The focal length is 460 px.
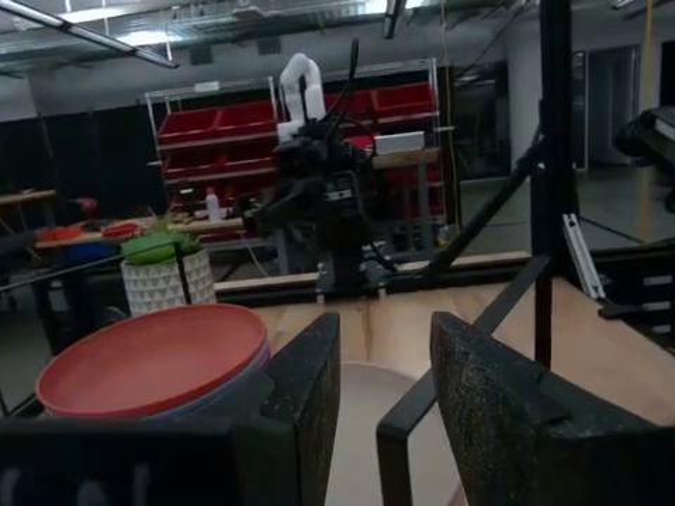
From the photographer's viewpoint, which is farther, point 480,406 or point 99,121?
point 99,121

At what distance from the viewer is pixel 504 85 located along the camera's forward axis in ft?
14.797

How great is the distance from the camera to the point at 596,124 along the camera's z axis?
4.516 meters

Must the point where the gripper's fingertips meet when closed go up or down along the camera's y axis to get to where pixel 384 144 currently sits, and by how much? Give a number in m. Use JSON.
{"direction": "up", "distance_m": 0.645}

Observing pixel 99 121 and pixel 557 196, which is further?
pixel 99 121

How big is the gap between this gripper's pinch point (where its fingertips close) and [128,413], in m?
0.284

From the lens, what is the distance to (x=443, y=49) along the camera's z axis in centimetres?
456.0

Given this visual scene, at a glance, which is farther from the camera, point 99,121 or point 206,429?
point 99,121

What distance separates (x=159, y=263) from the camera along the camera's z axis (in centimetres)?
67.4

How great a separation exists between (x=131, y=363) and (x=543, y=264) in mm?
382

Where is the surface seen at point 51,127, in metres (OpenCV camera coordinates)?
(-2.503, -1.102, 4.045)

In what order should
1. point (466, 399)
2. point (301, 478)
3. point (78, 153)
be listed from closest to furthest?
point (301, 478) → point (466, 399) → point (78, 153)

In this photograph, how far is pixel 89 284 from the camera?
2810mm

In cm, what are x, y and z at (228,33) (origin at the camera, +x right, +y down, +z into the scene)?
(-109.0, -221.0, 460.7)

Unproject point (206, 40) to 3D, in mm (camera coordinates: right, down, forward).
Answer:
(-1335, -2170, 4678)

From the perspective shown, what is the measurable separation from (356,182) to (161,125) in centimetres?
383.9

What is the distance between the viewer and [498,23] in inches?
175.77

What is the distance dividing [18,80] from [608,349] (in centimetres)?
581.4

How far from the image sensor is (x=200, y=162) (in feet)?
13.087

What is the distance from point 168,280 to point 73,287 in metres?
2.539

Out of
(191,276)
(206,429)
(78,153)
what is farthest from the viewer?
(78,153)

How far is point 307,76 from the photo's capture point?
253.6 centimetres

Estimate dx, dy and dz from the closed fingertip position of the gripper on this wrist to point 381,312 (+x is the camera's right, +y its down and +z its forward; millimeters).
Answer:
(56, 73, 602)

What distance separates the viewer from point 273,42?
4693mm

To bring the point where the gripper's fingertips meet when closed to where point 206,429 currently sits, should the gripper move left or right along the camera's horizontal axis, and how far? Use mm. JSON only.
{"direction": "left", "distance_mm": 24}

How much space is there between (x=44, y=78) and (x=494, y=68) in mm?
4563

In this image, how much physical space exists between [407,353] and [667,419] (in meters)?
0.273
